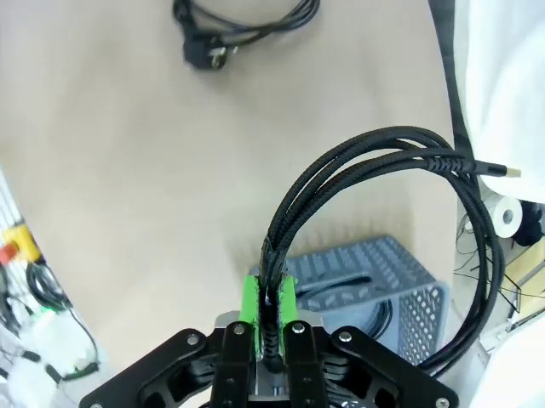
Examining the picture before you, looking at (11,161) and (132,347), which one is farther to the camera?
(132,347)

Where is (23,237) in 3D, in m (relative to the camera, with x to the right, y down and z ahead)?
(-0.490, 0.051, 0.466)

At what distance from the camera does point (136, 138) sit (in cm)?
31.8

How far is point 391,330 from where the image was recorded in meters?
0.445

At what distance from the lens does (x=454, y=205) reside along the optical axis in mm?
365

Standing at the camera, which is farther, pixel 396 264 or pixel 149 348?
pixel 149 348

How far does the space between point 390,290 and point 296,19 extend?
27.1cm

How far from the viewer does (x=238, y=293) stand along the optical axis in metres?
0.406

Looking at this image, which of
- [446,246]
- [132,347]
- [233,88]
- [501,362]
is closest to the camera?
[233,88]

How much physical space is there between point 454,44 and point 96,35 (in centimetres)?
39.8

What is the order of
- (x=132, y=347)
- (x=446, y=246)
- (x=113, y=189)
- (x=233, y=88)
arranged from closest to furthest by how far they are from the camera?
(x=233, y=88), (x=113, y=189), (x=446, y=246), (x=132, y=347)

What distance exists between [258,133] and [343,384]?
0.894 feet

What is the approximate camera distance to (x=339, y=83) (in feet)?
0.996

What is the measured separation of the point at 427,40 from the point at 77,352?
3.026ft

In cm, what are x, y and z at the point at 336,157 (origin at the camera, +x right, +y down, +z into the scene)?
(2.9, -2.4, 13.1)

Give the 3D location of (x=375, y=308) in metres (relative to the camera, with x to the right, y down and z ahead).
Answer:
(0.152, 0.142, 0.420)

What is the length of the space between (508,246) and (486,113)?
1.612 m

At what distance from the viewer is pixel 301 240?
1.233ft

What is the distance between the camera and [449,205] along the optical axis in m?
0.364

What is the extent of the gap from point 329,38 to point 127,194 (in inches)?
11.44

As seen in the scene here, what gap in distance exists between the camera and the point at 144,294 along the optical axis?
0.405 meters

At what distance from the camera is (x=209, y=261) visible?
38.4 centimetres
